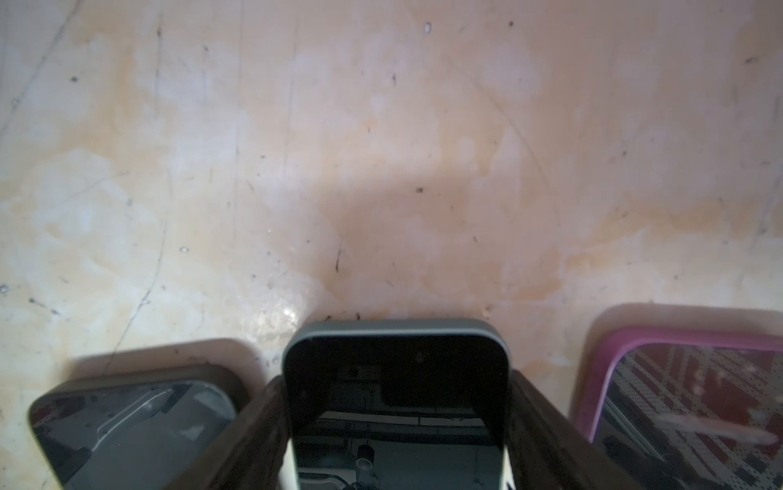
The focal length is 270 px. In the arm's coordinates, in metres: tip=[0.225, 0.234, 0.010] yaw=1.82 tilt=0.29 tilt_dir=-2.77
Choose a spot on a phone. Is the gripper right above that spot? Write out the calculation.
Phone: pixel (395, 388)
Going straight down, the gripper lands at: (393, 395)
Gap right in the picture: about 0.001 m
Gap up in the picture: about 0.008 m
Picture right, in the arm's axes = (cos(yaw), sin(yaw)) = (cos(1.82), sin(1.82)) = (-0.247, 0.969)
Picture up, in the arm's axes = (-sin(yaw), cos(yaw)) = (-0.969, -0.247)
Move = gap right * picture right + gap up * picture up = 0.001 * (-0.247, 0.969) + 0.008 * (-0.969, -0.247) = (-0.008, -0.001) m
New position = tip + move = (0.225, 0.234) + (-0.008, -0.001) = (0.217, 0.233) m
Length of the move = sqrt((-0.008)^2 + (-0.001)^2) = 0.008 m
Lined up (within 0.02 m)? 0.008 < 0.02, so yes
